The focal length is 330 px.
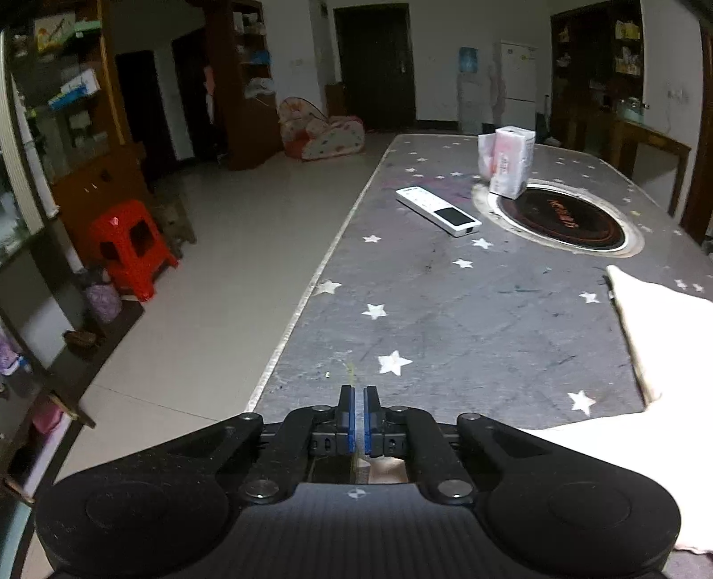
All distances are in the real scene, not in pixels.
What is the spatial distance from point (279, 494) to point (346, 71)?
5.067 m

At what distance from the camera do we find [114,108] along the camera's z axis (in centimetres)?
134.7

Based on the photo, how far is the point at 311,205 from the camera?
7.415 feet

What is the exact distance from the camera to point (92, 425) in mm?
955

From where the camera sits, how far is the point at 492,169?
50.9cm

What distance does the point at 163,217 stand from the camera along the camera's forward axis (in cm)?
171.4

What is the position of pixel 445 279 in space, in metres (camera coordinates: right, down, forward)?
(0.092, -0.035, 0.341)

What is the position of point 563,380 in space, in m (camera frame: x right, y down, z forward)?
(0.166, 0.054, 0.228)

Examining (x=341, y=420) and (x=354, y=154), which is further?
(x=354, y=154)

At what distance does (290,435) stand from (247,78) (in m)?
4.147

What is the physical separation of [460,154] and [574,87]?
13.758ft

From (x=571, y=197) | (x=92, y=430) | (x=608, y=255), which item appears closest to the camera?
(x=608, y=255)

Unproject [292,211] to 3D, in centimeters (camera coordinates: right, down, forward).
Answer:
(-46.0, -71.6, 222.0)

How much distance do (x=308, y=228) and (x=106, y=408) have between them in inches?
59.16

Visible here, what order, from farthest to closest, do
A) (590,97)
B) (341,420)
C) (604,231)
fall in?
(590,97) > (604,231) > (341,420)

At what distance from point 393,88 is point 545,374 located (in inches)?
191.87

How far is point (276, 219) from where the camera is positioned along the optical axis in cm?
214.4

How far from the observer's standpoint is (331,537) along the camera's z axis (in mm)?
47

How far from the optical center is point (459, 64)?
136.57 inches

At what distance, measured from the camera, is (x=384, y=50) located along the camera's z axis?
3.527 metres

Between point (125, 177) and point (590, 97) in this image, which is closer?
point (125, 177)

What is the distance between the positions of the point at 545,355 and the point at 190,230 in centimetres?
229.3
